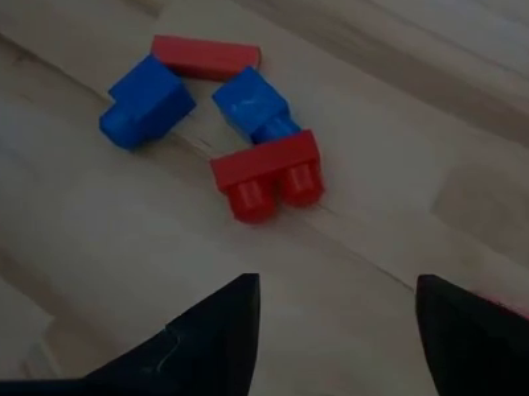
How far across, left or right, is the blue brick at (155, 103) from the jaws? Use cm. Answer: left 10.3 centimeters
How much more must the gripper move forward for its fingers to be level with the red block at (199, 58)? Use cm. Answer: 21.9 centimeters
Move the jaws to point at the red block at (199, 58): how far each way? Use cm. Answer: left 8.2 centimeters; up 5.4 centimeters
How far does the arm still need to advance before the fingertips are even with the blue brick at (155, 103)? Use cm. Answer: 18.3 centimeters
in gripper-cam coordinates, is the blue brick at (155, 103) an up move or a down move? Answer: up
